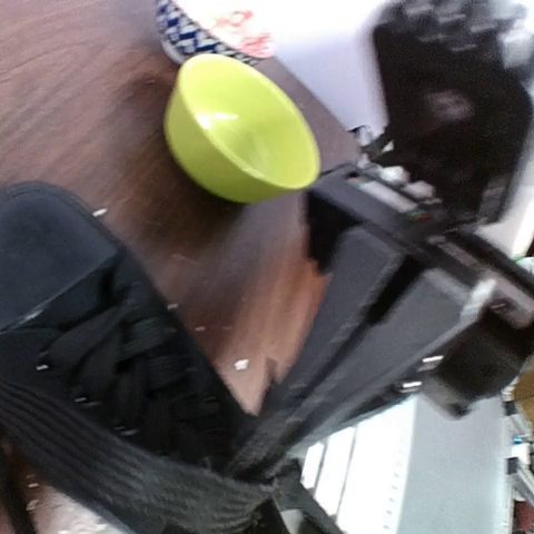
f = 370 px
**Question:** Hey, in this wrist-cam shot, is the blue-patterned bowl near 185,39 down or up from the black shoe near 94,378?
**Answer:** up

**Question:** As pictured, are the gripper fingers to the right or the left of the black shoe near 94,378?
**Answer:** right

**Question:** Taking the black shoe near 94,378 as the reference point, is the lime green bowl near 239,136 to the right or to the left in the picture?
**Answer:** right

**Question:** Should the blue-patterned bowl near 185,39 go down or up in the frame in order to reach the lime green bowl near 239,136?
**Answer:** down

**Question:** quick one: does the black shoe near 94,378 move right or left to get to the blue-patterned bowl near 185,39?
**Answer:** right

